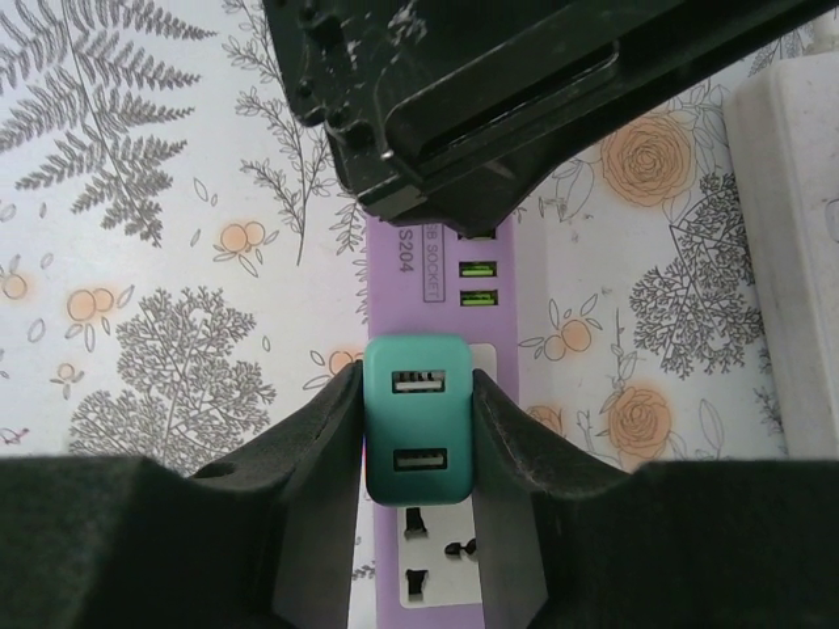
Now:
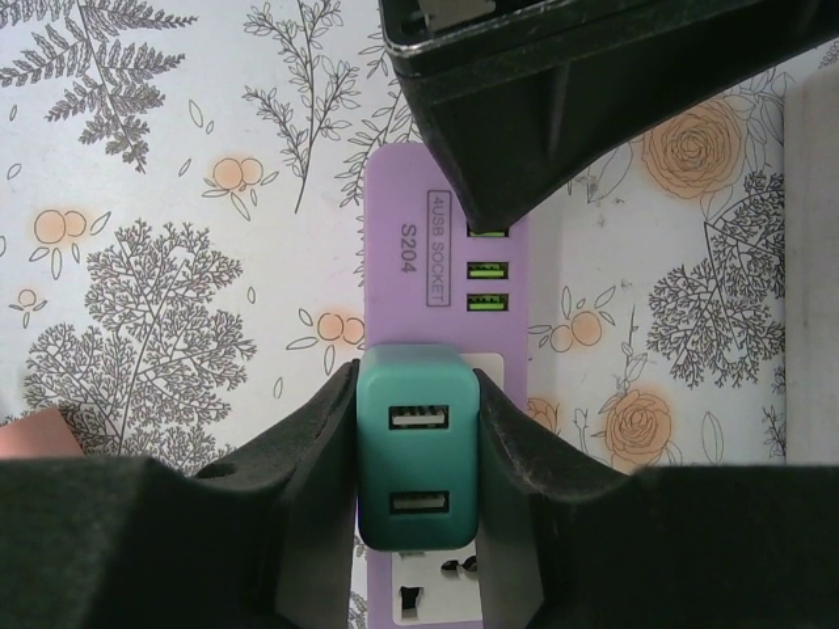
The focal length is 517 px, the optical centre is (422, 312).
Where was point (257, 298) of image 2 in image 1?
[272, 346]
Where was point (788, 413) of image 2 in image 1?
[779, 391]
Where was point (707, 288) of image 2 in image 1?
[682, 285]
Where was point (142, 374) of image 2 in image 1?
[174, 428]
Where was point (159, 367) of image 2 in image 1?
[189, 420]
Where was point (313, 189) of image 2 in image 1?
[312, 242]
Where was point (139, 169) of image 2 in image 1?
[155, 244]
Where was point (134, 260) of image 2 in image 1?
[158, 325]
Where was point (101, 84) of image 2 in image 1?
[116, 175]
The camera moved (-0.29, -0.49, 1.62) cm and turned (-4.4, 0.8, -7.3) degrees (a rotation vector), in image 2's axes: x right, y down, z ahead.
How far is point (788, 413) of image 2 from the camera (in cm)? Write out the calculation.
Match in image 1: (779, 391)
Lens distortion: small
Corrected for the turn = (779, 391) rotated by (4.4, -0.8, 7.3) degrees = (754, 393)
Shift in x = 754 - 788 = -34 px
Pixels from centre = 754 - 422 = 332 px
Depth = (focal length · move right - pixels from centre · move ahead) / shift = (517 · (-0.29) - 332 · 1.62) / (-34) = (-149.93 - 537.84) / (-34) = -687.77 / (-34) = 20.2 cm
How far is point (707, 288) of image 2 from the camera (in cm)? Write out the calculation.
Match in image 1: (682, 285)
Lens distortion: small
Corrected for the turn = (682, 285) rotated by (4.4, -0.8, 7.3) degrees = (678, 278)
Shift in x = 678 - 707 = -29 px
Pixels from centre = 678 - 422 = 256 px
Depth = (focal length · move right - pixels from centre · move ahead) / shift = (517 · (-0.29) - 256 · 1.62) / (-29) = (-149.93 - 414.72) / (-29) = -564.65 / (-29) = 19.5 cm
